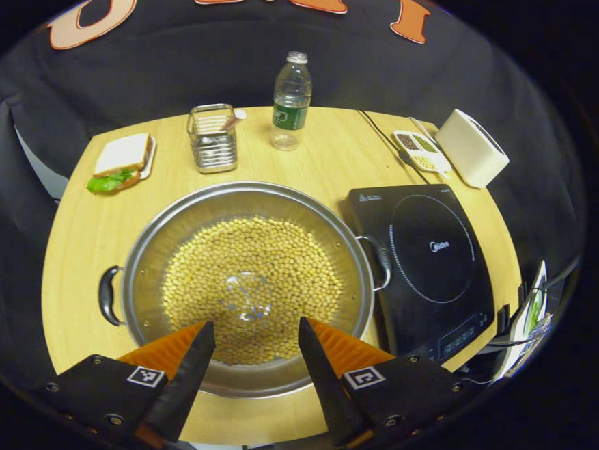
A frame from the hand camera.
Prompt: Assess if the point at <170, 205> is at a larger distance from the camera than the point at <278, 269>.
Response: No

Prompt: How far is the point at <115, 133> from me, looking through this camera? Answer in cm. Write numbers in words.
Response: Thirty-nine centimetres

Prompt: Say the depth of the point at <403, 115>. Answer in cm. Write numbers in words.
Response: Sixty-seven centimetres

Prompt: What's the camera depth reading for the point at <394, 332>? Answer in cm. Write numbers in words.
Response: Twenty-four centimetres

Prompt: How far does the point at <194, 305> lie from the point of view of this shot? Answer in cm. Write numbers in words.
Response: Twenty-four centimetres

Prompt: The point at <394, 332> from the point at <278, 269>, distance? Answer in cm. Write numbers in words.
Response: Nineteen centimetres

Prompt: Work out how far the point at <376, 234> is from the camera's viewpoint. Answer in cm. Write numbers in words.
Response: Thirty-one centimetres

